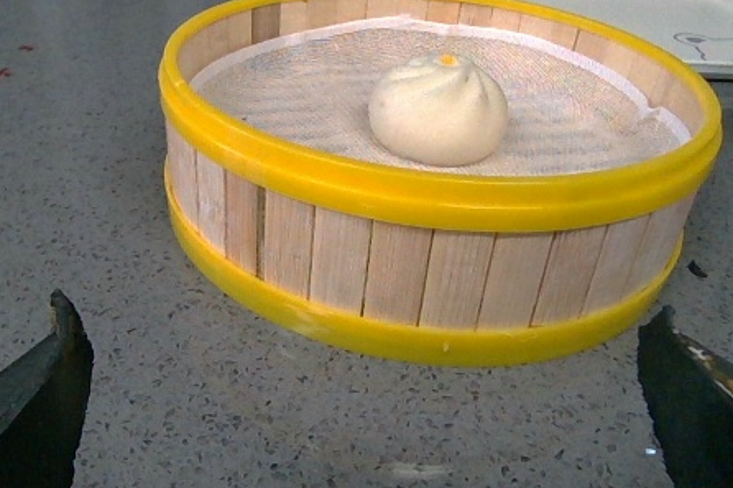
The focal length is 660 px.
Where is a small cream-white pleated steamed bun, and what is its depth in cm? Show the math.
Position in the image: (437, 107)
Opposite edges: (368, 110), (507, 110)
Span in the image = 507 - 368 = 139 px
Physical span: about 5.5 cm
Depth = focal length * physical span / span in the image = 660 * 5.5 / 139 = 26.1 cm
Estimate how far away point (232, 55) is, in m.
0.319
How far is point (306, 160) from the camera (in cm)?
18.9
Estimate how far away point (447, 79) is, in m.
0.256
